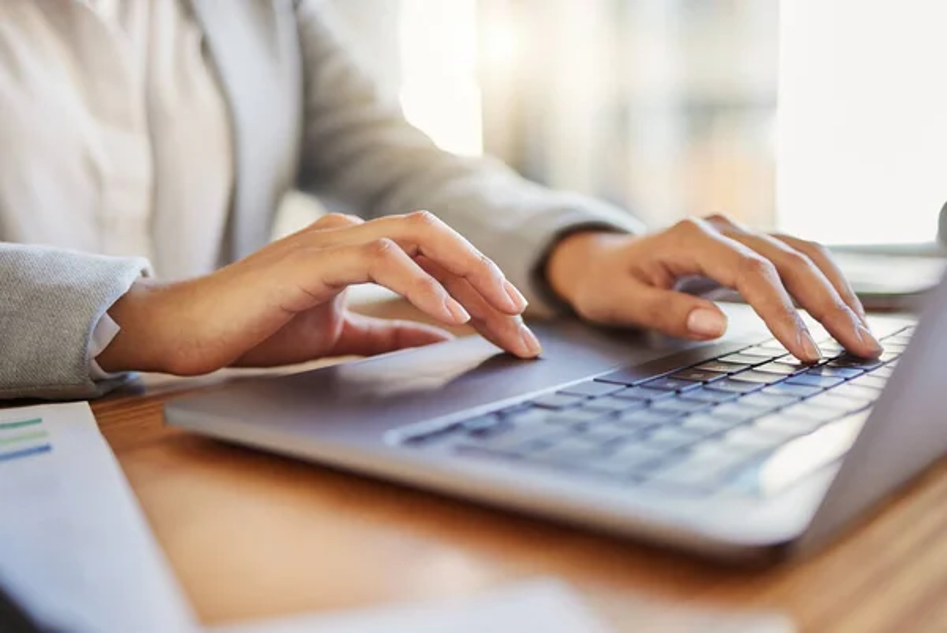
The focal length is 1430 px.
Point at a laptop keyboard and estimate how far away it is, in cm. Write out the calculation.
Position in the image: (692, 422)
Opposite edges: (403, 441), (876, 398)
Size in the image = sqrt((876 - 403)**2 + (441 - 398)**2) = 475 px
Physical size ~ 21.0 cm
Depth = focal length * physical size / size in the image = 1430 * 21.0 / 475 = 63.2 cm
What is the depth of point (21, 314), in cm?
81.2
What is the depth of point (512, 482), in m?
0.578
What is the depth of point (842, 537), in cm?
56.5
